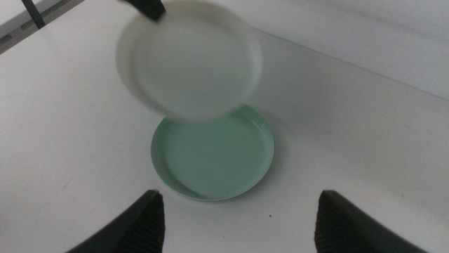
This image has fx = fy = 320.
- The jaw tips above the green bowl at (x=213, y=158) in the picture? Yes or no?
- No.
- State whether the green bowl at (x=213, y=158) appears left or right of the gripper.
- Left, that's it.
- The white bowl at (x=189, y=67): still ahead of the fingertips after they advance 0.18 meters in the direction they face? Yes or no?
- Yes
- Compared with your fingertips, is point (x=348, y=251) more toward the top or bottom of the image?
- Point (x=348, y=251) is closer to the bottom edge than the fingertips.
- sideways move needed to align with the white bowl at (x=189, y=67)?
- Maybe 0.053 meters to the left.
